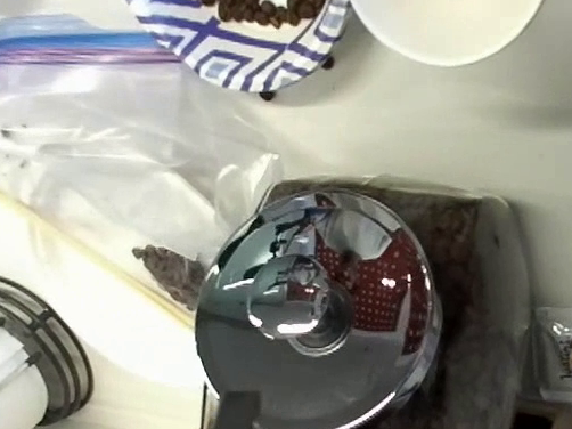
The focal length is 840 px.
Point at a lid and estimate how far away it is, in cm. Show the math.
Pixel: (320, 304)
Endpoints: (202, 361), (430, 269)
Size in the image = sqrt((430 - 202)^2 + (361 - 269)^2) = 246 px
True size ≈ 12.3 cm
Depth = focal length * true size / size in the image = 840 * 12.3 / 246 = 42.0 cm
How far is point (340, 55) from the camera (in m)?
0.49
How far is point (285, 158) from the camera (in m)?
0.55
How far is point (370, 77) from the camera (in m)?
0.49
